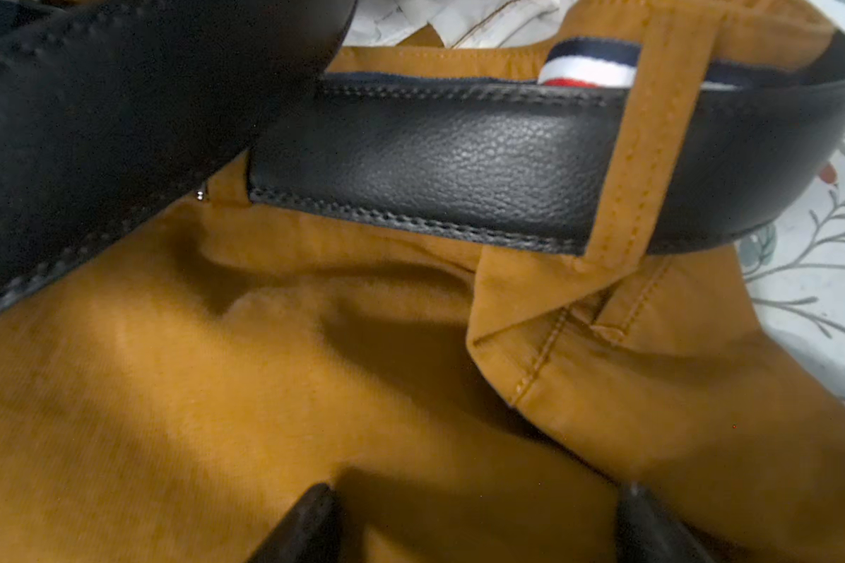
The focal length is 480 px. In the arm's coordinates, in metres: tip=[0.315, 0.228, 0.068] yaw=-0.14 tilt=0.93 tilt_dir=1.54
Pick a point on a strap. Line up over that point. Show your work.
Strap: at (3, 160)
Where the gripper would land: (488, 509)
Gap right in the image ≈ -0.056 m
Gap up in the image ≈ 0.040 m
Image right, in the arm's axes = (cos(yaw), sin(yaw)) = (cos(-0.14), sin(-0.14)) = (0.990, -0.140)
Image up, in the arm's axes = (-sin(yaw), cos(yaw)) = (0.140, 0.990)
Move = gap right × image right + gap up × image up = -0.056 × (0.990, -0.140) + 0.040 × (0.140, 0.990) = (-0.050, 0.047) m
Target = tip + move = (0.315, 0.228) + (-0.050, 0.047) = (0.265, 0.275) m
Length of the move = √((-0.050)² + 0.047²) = 0.069 m
Lined up already (within 0.02 m)? 0.069 ≥ 0.02, so no
